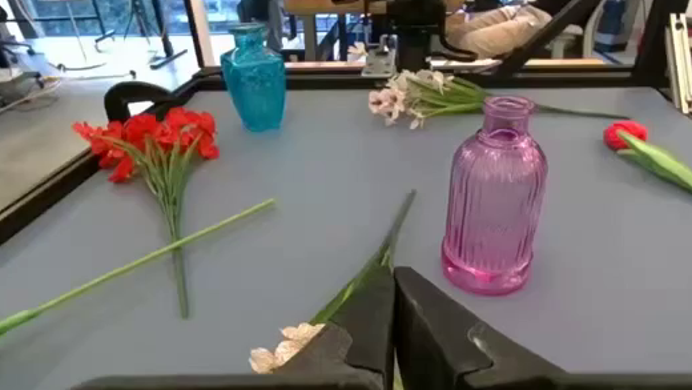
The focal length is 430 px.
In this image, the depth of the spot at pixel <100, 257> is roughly 36 centimetres.
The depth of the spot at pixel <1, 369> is 26 centimetres.
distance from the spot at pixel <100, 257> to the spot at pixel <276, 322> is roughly 18 centimetres
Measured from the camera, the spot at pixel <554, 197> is 41 centimetres away.
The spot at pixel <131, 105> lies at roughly 67 centimetres from the camera.
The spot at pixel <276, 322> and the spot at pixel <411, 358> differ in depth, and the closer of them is the spot at pixel <411, 358>.
